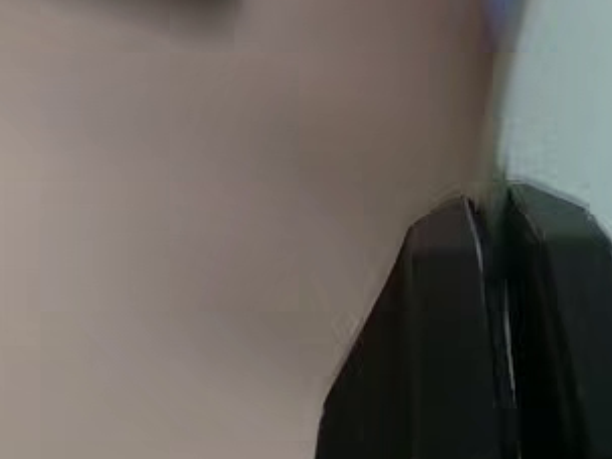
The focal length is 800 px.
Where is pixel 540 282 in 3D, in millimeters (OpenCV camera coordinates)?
(22, 5, 72)

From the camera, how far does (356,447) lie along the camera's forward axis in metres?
0.066

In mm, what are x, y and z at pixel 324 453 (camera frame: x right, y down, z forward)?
(2, 18, 66)

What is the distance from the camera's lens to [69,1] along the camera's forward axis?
244 mm

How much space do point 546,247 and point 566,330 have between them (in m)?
0.010

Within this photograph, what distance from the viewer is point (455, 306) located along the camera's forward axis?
0.071 meters

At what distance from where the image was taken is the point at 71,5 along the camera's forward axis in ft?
0.799

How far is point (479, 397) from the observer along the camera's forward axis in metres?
0.064

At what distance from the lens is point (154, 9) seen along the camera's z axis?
0.805 ft

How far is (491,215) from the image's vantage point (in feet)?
0.297

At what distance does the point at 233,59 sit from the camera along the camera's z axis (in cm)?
24.4

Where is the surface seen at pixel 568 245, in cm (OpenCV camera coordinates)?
(2.5, 0.2, 7.4)

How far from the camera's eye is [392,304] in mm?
77
